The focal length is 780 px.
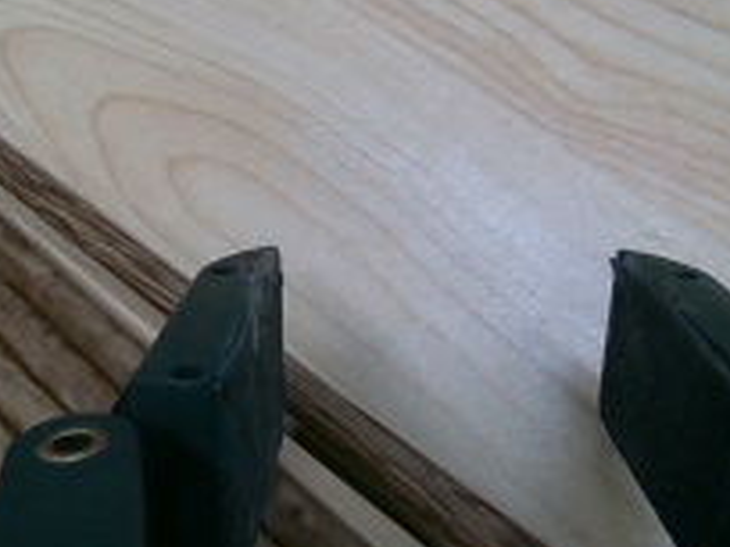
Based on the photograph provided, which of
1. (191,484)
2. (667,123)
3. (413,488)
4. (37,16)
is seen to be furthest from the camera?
(37,16)

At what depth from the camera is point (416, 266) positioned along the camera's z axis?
124mm

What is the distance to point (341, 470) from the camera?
0.361 ft

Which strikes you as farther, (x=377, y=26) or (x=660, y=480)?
(x=377, y=26)

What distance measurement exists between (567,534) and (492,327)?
0.104ft

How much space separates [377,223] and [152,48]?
0.060 metres

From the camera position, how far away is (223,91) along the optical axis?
0.474 ft

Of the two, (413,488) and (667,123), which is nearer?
(413,488)

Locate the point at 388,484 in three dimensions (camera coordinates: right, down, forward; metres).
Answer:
(0.003, 0.029, 0.108)

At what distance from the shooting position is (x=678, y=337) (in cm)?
7.8

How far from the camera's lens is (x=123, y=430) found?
0.221 ft

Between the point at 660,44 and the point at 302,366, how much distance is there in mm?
87

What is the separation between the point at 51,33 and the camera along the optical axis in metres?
0.156

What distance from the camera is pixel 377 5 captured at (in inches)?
5.96

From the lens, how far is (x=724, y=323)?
7.6cm

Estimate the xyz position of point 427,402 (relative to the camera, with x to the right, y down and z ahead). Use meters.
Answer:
(0.009, 0.019, 0.113)

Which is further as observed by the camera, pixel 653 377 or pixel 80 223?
pixel 80 223

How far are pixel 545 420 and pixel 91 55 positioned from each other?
0.109 m

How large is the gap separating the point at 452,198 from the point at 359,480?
0.049m

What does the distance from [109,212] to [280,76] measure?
0.040 m

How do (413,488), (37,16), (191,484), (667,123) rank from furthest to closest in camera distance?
(37,16) → (667,123) → (413,488) → (191,484)

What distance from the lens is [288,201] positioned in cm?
13.2

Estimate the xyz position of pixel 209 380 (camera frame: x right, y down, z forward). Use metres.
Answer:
(-0.013, 0.009, 0.068)
